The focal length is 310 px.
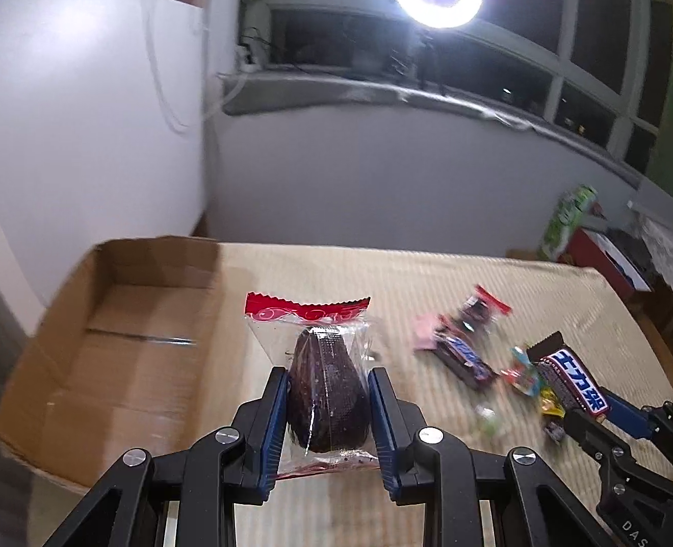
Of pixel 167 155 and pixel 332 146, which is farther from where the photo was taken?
pixel 332 146

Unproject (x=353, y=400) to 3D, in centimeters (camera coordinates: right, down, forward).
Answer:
(0.6, 4.1, 9.6)

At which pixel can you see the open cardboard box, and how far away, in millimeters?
(120,344), 251 millimeters

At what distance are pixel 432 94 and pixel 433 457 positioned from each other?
2.707ft

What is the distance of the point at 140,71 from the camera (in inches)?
12.61

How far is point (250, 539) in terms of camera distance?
14.7cm

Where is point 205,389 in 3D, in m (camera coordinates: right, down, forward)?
(-0.111, 0.097, 0.235)

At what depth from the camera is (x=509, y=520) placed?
0.05 metres

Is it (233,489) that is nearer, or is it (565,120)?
(233,489)

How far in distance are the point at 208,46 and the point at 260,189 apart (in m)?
0.40

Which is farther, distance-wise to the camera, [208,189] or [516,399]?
[208,189]

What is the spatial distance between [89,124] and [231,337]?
297 millimetres

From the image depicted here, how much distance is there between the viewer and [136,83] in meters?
0.32

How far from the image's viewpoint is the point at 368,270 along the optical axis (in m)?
0.38

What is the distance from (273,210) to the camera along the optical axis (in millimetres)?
828

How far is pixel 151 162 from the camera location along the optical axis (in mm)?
425

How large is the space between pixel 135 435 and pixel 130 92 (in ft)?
1.39

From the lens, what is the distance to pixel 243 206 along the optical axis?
0.81m
